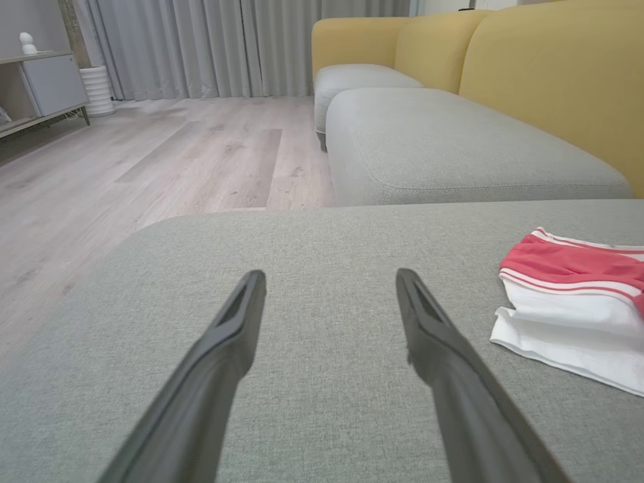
Can you tell me whether the pale wood-plank floor at pixel (102, 174) or the spot at (228, 111) is closer to the camera?
pale wood-plank floor at pixel (102, 174)
Give the depth of the spot at (42, 305) relative to the camera. In m, please. Number only.
0.84
what is distance between the spot at (273, 106) and the pale wood-plank floor at pixel (102, 174)
In m, please. Number only.
1.75
is the spot at (68, 71) further away than 1.2 m from cam
True or false?
true
